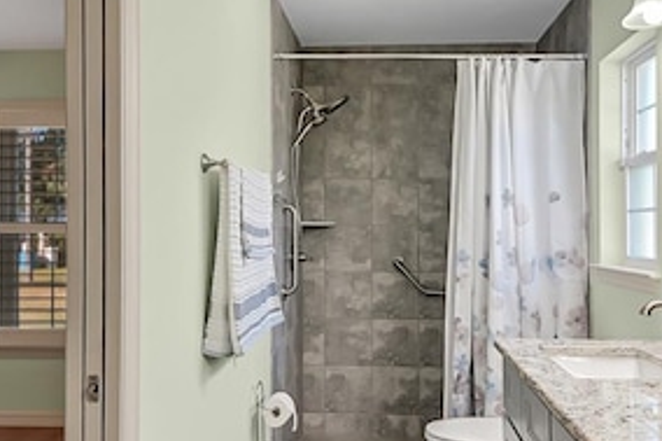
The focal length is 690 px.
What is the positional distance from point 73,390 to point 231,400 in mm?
1019

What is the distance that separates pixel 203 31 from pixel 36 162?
2.83 m

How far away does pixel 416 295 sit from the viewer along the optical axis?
410 cm

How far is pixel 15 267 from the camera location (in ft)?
14.5

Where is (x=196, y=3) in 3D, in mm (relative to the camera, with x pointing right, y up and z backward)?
(-366, 599, -1938)

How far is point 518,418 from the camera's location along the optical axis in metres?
1.90

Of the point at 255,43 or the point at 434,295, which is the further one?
the point at 434,295

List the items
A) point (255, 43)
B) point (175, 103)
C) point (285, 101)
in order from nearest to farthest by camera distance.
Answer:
point (175, 103), point (255, 43), point (285, 101)

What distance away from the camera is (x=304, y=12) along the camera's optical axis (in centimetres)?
357

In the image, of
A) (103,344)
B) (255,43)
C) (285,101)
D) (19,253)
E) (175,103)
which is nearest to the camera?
(103,344)

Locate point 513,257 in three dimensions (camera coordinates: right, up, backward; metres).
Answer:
(0.88, -0.18, -3.25)

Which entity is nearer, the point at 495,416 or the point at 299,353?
the point at 495,416

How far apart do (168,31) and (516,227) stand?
2.09 meters

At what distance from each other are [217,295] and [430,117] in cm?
242

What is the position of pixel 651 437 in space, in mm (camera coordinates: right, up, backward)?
(560, -378, -1161)

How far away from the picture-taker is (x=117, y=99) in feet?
4.56

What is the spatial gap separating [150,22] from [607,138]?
6.97ft

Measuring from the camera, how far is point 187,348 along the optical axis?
6.08ft

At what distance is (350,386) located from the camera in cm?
408

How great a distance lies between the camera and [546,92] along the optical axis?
3246 millimetres

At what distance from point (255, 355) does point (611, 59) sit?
6.26ft

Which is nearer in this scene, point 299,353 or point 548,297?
point 548,297

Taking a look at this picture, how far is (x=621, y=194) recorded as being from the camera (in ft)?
9.53
